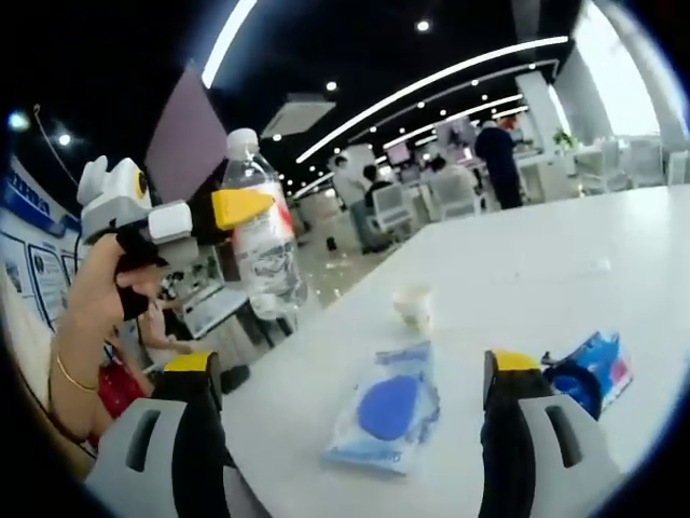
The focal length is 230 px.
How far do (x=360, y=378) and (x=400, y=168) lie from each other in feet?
11.597

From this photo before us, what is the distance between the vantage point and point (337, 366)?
0.390m

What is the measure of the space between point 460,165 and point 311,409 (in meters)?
2.564

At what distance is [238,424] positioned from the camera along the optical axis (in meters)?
0.291

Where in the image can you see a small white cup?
[412, 302]

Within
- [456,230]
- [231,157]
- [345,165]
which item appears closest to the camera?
[231,157]

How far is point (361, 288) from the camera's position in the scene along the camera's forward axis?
0.704m

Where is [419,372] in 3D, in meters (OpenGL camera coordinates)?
(0.101, -0.173, -0.291)

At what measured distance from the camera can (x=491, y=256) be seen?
53.6 cm

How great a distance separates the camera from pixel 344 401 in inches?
11.73

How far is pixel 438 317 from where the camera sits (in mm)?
412

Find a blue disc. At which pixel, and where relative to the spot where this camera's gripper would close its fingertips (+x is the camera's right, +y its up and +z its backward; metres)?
[385,408], offset (0.034, -0.145, -0.119)

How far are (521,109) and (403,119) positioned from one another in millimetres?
3163

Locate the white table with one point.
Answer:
[561,259]

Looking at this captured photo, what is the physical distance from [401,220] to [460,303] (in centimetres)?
264.1

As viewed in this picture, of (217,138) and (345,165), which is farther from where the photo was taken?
(345,165)

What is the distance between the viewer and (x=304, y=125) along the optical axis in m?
3.271

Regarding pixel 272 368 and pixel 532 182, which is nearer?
pixel 272 368

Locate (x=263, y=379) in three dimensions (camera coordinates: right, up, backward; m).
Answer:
(-0.187, -0.270, -0.416)

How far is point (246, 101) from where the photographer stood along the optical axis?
7.535 ft
